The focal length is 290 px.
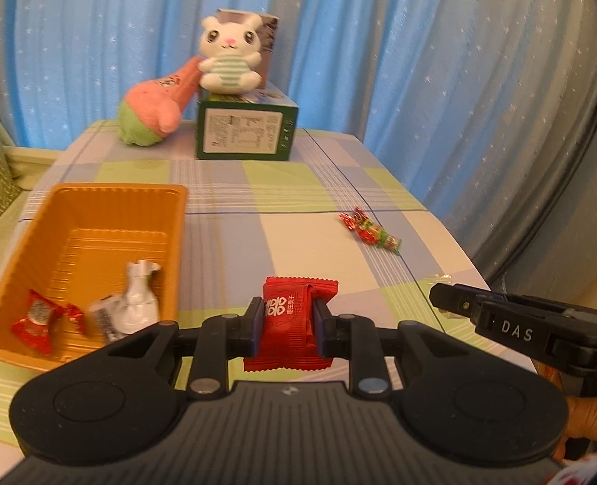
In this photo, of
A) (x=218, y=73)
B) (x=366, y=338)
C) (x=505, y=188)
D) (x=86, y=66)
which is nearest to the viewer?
(x=366, y=338)

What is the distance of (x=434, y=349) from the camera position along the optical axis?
0.082 meters

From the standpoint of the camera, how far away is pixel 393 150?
965 mm

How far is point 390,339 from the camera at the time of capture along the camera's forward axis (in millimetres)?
94

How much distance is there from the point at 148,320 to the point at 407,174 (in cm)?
97.0

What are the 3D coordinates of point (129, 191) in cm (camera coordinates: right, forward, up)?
(-22.9, 33.9, 6.8)

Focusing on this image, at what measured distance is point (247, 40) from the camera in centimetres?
45.3

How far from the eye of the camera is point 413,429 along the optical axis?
0.150 feet

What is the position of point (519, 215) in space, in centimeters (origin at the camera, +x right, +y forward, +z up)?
(107.3, 108.6, 12.3)

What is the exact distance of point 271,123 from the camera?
0.543m

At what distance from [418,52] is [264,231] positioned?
0.796 m

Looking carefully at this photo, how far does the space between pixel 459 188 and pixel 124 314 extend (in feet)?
4.024

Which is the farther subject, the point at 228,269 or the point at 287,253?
the point at 287,253

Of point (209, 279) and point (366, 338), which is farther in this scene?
point (209, 279)

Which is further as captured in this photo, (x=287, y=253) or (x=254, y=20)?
(x=254, y=20)

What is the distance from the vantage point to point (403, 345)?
87mm

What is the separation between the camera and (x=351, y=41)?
2.295ft

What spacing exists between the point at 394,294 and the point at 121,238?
40.2 cm

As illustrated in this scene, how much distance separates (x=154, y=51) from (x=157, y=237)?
0.705 meters

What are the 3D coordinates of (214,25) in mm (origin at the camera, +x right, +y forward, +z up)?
(-168, 442, 439)

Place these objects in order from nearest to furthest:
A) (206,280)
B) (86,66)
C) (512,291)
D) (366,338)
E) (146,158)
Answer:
1. (366,338)
2. (206,280)
3. (146,158)
4. (86,66)
5. (512,291)

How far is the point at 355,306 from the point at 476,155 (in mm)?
964

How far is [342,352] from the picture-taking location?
0.098m
